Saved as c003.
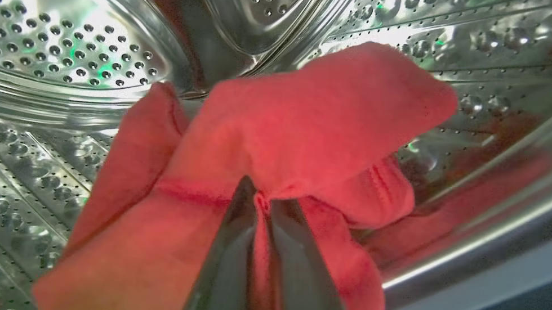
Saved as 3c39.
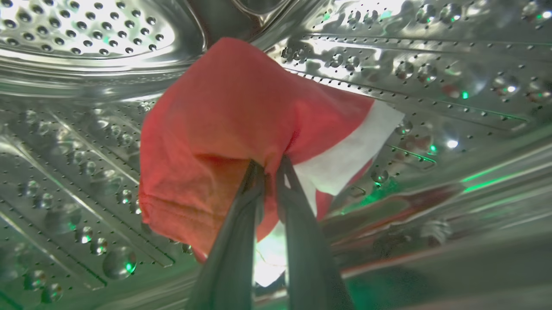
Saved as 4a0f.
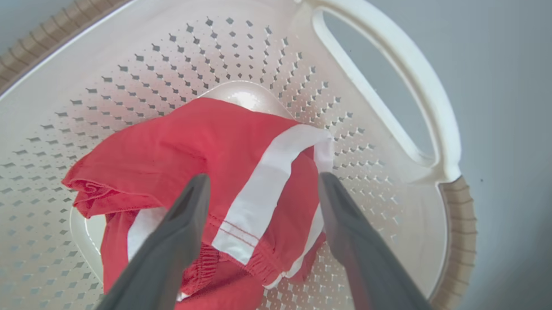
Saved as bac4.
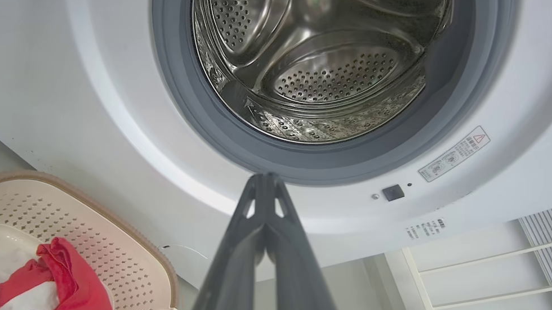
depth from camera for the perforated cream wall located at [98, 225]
38.6 cm
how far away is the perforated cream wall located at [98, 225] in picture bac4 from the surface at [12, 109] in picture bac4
19.4 cm
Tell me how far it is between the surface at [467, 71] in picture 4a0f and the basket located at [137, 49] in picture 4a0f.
31.8 cm
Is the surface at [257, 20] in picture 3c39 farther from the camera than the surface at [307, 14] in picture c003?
no
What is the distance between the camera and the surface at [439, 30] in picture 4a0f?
30.0 cm
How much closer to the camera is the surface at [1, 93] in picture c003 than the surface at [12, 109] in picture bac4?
9.4 cm
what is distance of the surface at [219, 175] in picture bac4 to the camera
40.3 cm
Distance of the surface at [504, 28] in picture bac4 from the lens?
24.6 cm
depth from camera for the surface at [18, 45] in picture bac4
30.2 cm
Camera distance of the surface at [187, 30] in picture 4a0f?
17.9 cm
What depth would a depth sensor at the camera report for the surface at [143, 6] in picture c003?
29.6 cm
